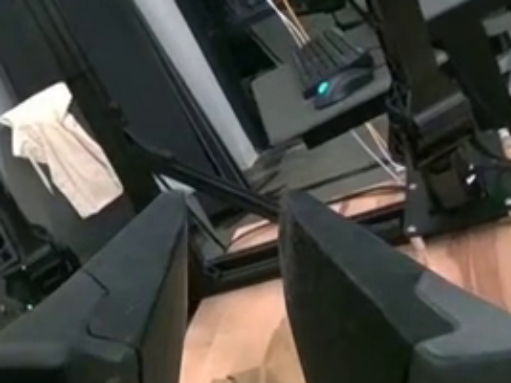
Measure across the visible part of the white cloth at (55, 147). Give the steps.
Real size: about 43.4 cm
Endpoints: (29, 100), (93, 214)
Apparent size = sqrt((93 - 29)^2 + (214 - 100)^2) = 131 px
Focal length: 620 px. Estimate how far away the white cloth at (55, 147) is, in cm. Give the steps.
Depth = focal length * real size / apparent size = 620 * 43.4 / 131 = 205.4 cm
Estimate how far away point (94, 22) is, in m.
3.548
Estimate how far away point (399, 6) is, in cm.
62.1
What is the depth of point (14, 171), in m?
2.028
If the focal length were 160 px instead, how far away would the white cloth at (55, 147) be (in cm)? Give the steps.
Depth = focal length * real size / apparent size = 160 * 43.4 / 131 = 53.0 cm
